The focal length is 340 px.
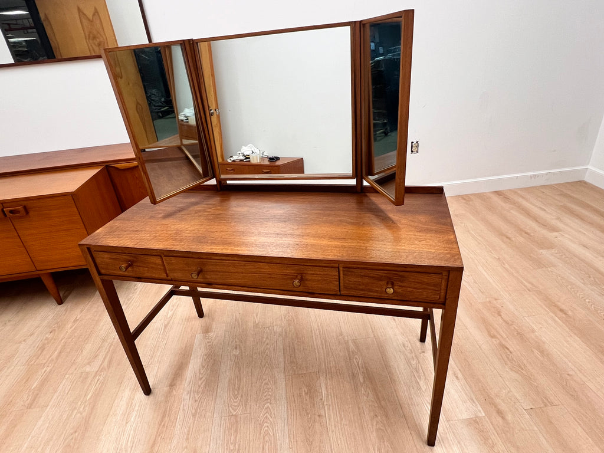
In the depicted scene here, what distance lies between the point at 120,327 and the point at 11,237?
1.12 m

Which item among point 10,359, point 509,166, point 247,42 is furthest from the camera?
point 509,166

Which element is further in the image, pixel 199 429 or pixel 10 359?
pixel 10 359

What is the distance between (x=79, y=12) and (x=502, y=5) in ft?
9.48

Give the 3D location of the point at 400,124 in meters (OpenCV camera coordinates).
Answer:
(0.28, -0.29, 0.97)

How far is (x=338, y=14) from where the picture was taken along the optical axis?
2520mm

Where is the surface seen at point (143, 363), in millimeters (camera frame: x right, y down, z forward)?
(-757, 655, 1636)

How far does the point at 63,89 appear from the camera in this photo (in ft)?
7.60

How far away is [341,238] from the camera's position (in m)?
1.04

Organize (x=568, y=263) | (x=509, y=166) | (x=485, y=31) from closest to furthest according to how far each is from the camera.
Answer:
(x=568, y=263) → (x=485, y=31) → (x=509, y=166)

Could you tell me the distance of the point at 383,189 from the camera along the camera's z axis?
3.94 feet

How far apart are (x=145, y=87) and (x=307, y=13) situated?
179 cm

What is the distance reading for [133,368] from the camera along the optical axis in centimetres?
140

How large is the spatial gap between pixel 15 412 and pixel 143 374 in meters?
0.58

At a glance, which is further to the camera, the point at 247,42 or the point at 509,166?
the point at 509,166

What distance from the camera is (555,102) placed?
9.40ft

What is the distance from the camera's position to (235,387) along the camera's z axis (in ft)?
4.89

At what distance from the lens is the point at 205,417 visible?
4.49 feet

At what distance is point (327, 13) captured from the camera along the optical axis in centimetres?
252

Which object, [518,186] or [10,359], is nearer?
[10,359]

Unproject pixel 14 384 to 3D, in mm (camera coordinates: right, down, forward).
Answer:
(-1338, 734, 1593)

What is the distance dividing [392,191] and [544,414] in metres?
1.02

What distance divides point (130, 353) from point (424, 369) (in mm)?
1234
